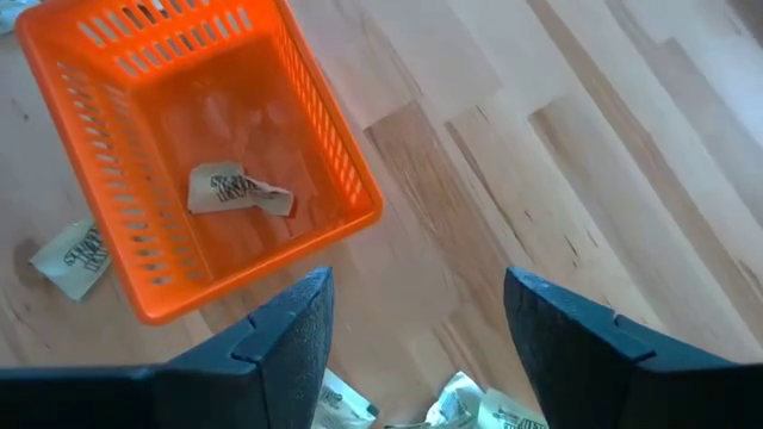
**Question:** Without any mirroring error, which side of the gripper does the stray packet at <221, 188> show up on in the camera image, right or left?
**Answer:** left

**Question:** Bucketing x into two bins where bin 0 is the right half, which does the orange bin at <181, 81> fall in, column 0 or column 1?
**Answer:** column 1

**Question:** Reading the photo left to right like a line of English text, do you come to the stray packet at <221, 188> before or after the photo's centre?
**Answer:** before

